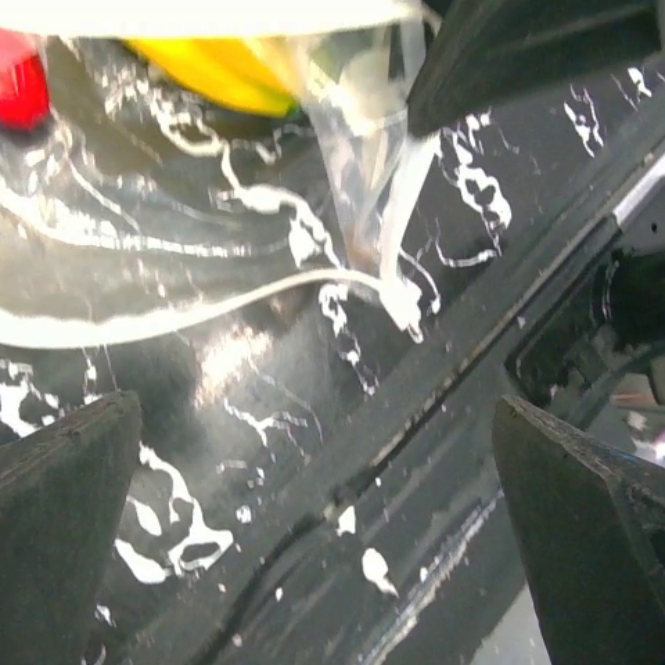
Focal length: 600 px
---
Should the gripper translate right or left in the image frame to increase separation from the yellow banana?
right
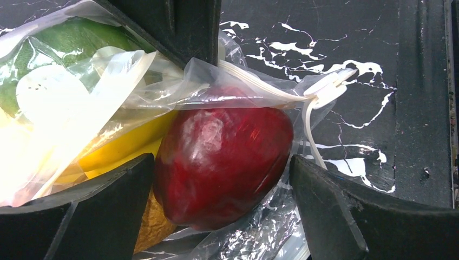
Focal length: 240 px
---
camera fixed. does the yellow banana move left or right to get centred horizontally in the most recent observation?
right
